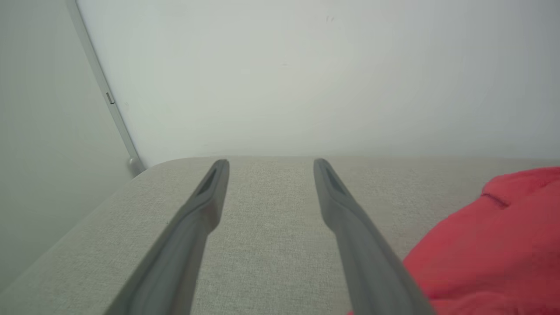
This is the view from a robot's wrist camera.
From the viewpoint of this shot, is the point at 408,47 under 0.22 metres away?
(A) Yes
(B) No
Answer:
B
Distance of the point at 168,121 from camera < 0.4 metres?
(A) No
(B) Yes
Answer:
A
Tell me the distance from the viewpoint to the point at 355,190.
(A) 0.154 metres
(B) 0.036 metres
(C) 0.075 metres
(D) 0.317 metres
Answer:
D
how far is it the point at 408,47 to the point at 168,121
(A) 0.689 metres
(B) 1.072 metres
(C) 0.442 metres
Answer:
A
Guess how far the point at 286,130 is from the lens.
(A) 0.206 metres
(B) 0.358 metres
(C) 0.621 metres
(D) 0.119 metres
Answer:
C
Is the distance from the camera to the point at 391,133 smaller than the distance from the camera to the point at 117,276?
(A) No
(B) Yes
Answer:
A
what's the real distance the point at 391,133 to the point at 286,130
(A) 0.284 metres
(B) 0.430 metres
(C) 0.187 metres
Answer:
A
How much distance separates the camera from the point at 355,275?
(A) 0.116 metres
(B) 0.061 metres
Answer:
B
